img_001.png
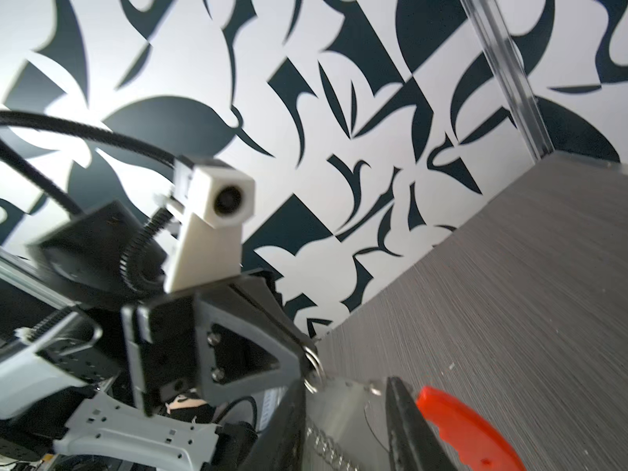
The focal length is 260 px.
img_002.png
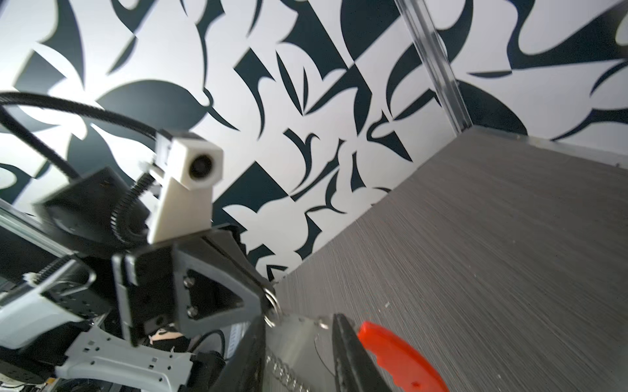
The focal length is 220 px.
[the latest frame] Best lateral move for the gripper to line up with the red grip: right.
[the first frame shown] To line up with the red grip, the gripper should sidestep right.
